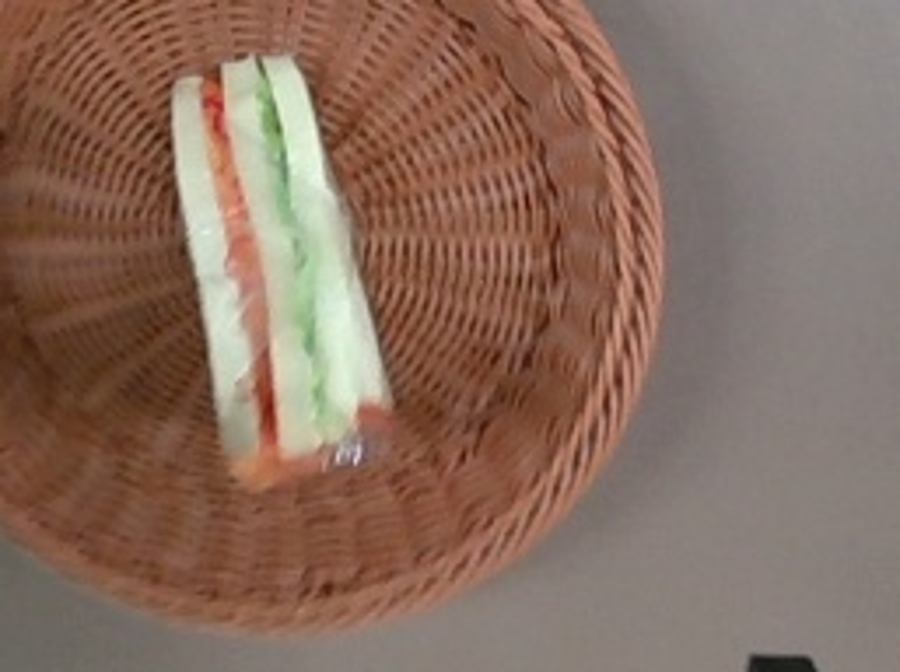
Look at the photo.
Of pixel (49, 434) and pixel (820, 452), pixel (49, 434) is higher.
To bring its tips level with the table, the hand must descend 36.7 centimeters.
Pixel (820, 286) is 0.0 centimeters above the table.
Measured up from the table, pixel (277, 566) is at 4.3 centimeters.
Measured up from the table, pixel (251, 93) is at 5.1 centimeters.
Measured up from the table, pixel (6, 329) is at 1.5 centimeters.
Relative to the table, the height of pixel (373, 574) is 5.3 centimeters.
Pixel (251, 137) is 6.0 centimeters above the table.
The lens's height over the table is 51.2 centimeters.
